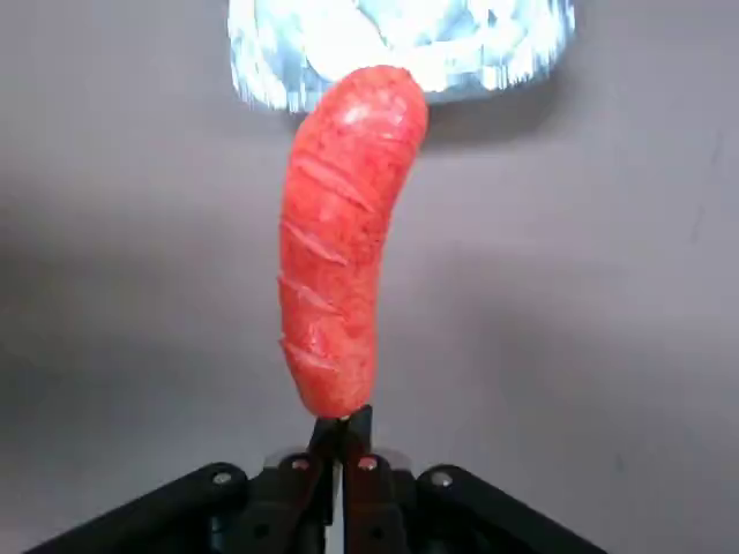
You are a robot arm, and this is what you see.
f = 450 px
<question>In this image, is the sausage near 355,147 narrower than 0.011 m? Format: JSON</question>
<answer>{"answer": false}</answer>
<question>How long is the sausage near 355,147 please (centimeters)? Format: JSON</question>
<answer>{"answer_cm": 8.5}</answer>
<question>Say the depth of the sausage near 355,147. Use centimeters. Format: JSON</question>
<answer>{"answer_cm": 9.1}</answer>
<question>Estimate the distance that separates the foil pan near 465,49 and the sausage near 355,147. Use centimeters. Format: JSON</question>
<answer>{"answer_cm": 16.1}</answer>
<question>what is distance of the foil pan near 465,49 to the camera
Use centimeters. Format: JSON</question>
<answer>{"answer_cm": 21.7}</answer>
